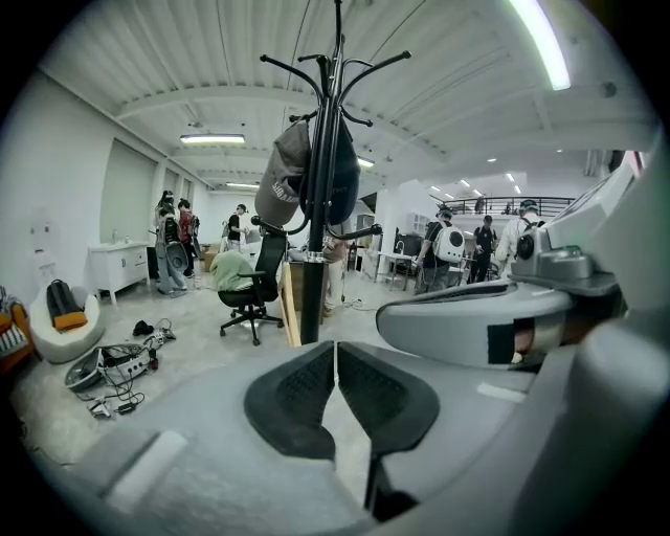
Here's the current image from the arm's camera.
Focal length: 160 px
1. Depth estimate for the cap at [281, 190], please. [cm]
34.4
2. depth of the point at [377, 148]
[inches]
106.5
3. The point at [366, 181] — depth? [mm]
4379
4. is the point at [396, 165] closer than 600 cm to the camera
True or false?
true
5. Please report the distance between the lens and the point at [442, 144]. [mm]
2134
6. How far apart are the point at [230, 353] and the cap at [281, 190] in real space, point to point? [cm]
149.0
